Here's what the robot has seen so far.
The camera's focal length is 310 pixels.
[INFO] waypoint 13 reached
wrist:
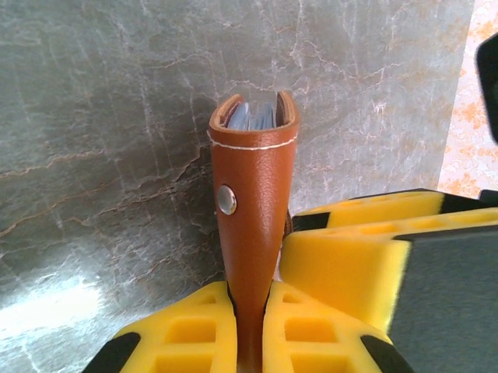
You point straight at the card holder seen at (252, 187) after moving 0 centimetres to the right and 5 centimetres up.
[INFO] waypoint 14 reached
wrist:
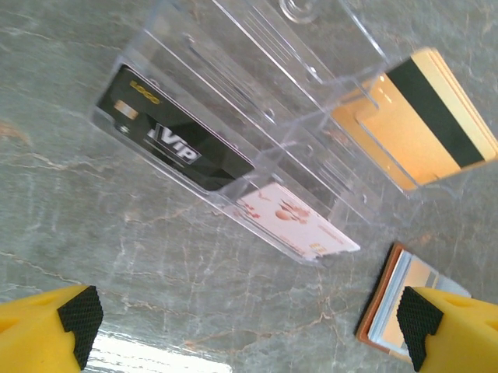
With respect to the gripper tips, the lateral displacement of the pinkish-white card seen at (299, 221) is 3 centimetres to the right.
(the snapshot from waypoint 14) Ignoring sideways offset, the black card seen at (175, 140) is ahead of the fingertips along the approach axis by 10 centimetres.
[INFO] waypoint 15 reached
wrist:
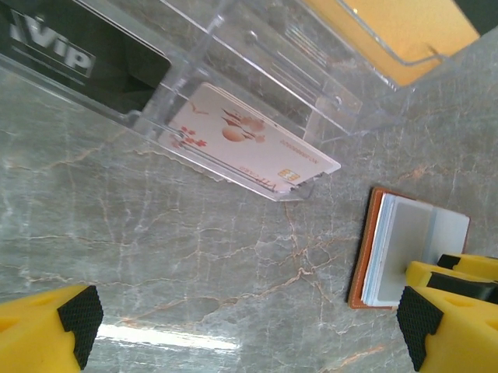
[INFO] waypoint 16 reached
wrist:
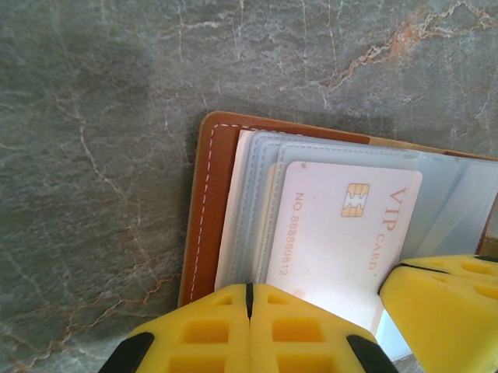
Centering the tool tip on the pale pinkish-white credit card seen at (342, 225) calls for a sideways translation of 3 centimetres to the right.
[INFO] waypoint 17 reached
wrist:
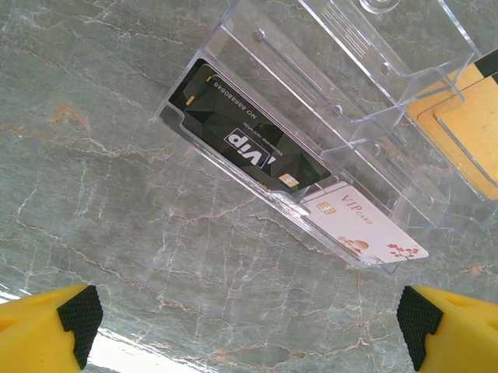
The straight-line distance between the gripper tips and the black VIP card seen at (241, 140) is 10 centimetres.
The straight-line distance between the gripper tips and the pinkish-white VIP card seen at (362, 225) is 13 centimetres.
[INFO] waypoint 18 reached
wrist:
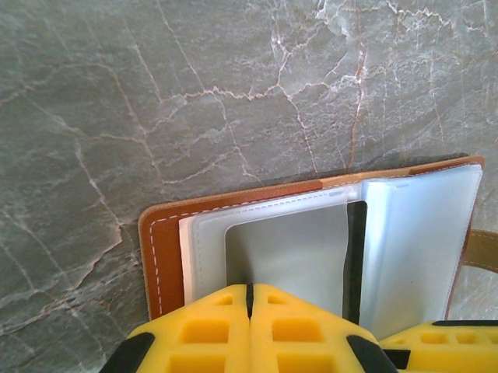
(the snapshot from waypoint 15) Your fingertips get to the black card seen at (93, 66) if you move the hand 7 centimetres to the left, 6 centimetres up and 7 centimetres forward.
